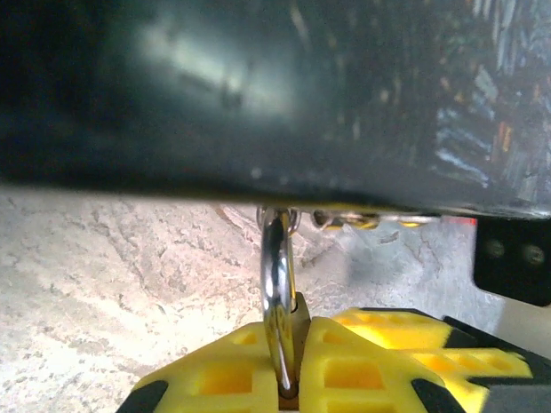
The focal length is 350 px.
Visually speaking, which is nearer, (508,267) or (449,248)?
(508,267)

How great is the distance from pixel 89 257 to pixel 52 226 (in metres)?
0.013

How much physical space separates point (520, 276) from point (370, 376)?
4.44 inches

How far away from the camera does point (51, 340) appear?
9.1 cm

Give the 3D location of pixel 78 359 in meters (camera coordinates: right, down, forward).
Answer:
(-0.055, 0.042, 0.096)

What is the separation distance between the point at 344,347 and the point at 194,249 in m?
0.064

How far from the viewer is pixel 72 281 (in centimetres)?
9.3

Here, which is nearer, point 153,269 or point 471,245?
point 153,269

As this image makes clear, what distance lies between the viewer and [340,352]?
72 mm

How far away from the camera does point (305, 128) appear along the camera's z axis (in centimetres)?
4.7

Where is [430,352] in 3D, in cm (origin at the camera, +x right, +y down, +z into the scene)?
(5.1, 4.8, 11.2)

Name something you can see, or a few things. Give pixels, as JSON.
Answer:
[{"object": "shackle", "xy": [276, 288]}]

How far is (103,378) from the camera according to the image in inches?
4.02

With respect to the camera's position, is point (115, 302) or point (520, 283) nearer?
point (115, 302)

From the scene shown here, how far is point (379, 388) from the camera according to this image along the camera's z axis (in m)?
0.060

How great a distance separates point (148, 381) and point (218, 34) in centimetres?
5.8

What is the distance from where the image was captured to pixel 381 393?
5.8 centimetres

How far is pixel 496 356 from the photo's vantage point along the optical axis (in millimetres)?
117
